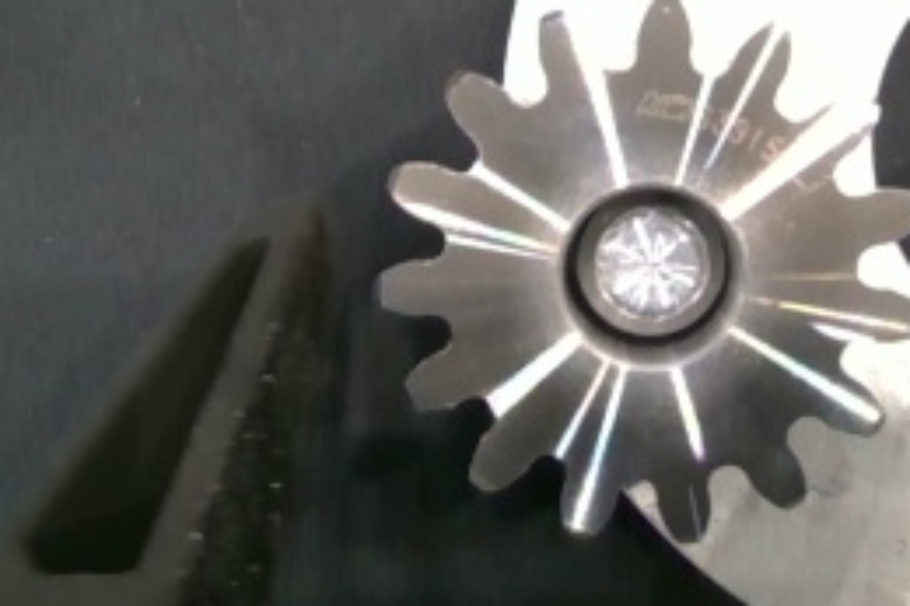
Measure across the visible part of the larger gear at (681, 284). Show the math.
True span ≈ 4.4 cm
Endpoints: (404, 169), (841, 350)
Span in the image = √((841 − 404)² + (350 − 169)²) = 473 px
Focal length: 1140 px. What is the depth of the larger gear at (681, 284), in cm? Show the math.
Distance = focal length × true span ÷ span in the image = 1140 × 4.4 ÷ 473 = 10.6 cm
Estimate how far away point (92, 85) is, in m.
0.140
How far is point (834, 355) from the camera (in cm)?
10.6
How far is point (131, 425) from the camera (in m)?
0.092
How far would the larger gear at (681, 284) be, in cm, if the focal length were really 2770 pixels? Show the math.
Distance = focal length × true span ÷ span in the image = 2770 × 4.4 ÷ 473 = 25.8 cm
